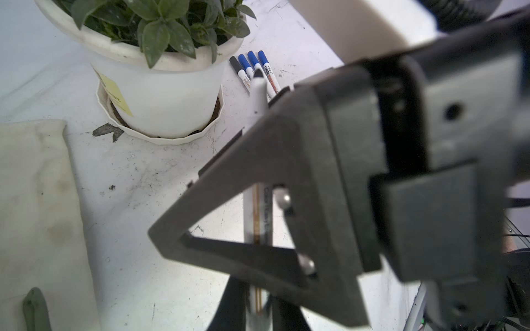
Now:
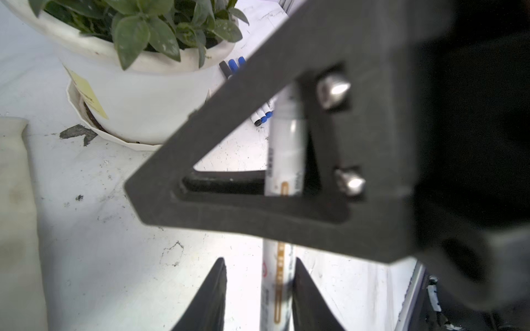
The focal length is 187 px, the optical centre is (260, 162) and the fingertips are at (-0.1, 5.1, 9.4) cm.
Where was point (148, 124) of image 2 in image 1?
[167, 120]
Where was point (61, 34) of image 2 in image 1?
[95, 43]
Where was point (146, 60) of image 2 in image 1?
[166, 60]
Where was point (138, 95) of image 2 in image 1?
[159, 92]
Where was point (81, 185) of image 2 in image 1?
[113, 176]
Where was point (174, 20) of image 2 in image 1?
[189, 21]
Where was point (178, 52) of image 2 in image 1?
[193, 50]
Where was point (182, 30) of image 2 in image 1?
[196, 30]
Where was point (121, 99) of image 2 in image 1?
[144, 97]
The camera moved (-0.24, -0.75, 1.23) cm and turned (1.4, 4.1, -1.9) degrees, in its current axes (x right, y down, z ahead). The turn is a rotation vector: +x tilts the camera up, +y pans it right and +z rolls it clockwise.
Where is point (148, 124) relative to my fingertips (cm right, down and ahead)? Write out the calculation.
Match in image 1: (167, 120)
Lens distortion: small
Without the rotation = (167, 120) rotated by (-1.4, -4.1, 1.9) degrees = (152, 120)
Disparity in x = 152 − 148 = 4 px, too small to triangulate
Depth ≈ 19.7 cm
Right of the camera ≈ -11.8 cm
Down from the camera ≈ -3.8 cm
Offset = (right, down, depth) − fingertips = (-11.8, -3.8, 19.7) − (-0.1, 5.1, 9.4) = (-11.7, -8.9, 10.3) cm
Between the fingers? no
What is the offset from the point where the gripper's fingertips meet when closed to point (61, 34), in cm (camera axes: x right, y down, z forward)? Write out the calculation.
Match in image 1: (95, 43)
Lens distortion: small
Without the rotation = (95, 43) rotated by (-1.4, -4.1, 1.9) degrees = (77, 36)
Disparity in x = 77 − 61 = 16 px
Pixels from centre = 77 − 260 = -183 px
Depth = (focal length × move right − pixels from centre × move ahead) / disparity = (187 × (-0.24) − (-183) × 1.23) / 16 = (-44.88 − (-225.09)) / 16 = 180.21 / 16 = 11.3 cm
Right of the camera ≈ -12.1 cm
Down from the camera ≈ -7.3 cm
Offset = (right, down, depth) − fingertips = (-12.1, -7.3, 11.3) − (-0.1, 5.1, 9.4) = (-12.0, -12.4, 1.9) cm
Between the fingers? no
